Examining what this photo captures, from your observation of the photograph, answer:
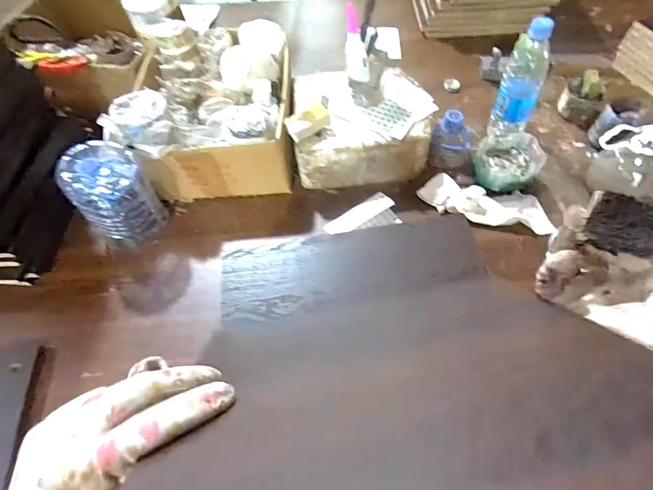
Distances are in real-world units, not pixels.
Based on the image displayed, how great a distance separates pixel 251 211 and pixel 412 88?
35.5 cm

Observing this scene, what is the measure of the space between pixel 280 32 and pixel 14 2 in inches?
26.83

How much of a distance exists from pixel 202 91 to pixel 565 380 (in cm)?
71.1

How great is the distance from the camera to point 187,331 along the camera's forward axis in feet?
1.812

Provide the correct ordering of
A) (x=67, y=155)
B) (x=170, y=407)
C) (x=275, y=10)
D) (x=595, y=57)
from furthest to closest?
(x=275, y=10), (x=595, y=57), (x=67, y=155), (x=170, y=407)

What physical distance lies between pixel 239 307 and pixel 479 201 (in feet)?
1.451

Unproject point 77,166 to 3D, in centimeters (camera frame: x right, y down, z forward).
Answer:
(-33.0, -10.6, 52.6)

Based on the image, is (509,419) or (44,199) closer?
(509,419)

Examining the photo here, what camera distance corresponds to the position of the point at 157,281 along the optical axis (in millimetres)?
596

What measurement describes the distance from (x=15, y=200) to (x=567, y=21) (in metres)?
1.266

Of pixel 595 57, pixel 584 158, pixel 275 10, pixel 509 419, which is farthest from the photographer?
pixel 275 10

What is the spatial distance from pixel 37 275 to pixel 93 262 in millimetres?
76

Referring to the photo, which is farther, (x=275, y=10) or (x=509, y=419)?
(x=275, y=10)

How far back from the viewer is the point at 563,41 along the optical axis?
0.954 m

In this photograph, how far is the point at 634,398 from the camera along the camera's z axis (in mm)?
161

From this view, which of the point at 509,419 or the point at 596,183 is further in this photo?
the point at 596,183

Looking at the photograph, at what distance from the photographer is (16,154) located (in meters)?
0.590

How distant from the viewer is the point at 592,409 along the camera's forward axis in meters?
0.163

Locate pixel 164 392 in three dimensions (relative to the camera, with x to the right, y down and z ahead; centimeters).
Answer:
(-9.2, 8.5, 22.2)

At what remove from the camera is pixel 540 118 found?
71.8 cm

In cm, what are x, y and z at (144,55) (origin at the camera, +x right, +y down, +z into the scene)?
(-32.2, -33.9, 69.4)

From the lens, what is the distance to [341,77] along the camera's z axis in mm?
656

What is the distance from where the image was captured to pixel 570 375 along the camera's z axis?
18.9cm
